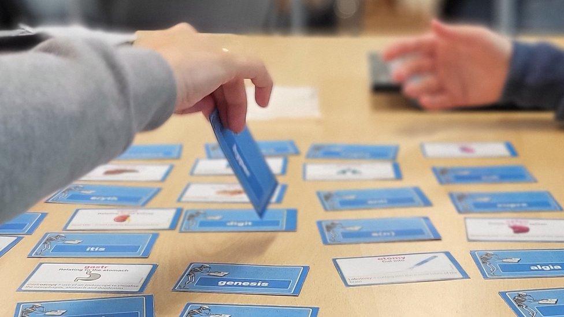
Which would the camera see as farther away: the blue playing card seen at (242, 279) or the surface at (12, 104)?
blue playing card seen at (242, 279)
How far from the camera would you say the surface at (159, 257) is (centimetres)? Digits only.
67.0
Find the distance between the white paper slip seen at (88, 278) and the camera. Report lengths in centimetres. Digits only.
64.1
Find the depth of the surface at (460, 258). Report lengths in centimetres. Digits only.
66.5
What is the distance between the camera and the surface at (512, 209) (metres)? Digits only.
0.741
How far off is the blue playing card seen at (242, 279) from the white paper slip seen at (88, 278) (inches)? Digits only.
4.1
